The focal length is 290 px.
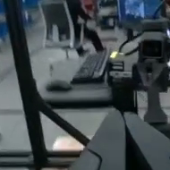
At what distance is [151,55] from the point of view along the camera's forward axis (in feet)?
1.935

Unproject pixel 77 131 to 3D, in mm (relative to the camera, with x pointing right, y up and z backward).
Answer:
(-23, -148, -927)

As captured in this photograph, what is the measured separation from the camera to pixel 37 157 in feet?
3.045

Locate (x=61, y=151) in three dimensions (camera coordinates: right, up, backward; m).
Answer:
(-0.078, -0.221, -0.974)

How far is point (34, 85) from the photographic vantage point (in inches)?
34.70

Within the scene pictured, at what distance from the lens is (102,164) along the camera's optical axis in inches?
2.62

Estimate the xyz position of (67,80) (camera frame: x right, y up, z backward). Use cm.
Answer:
(-8.7, 2.6, -148.6)

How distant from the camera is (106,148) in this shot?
0.075 meters

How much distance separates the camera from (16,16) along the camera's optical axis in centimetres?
79.5

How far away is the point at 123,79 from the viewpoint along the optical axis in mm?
606

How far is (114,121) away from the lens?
0.311 feet

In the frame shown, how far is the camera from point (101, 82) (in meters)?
1.435
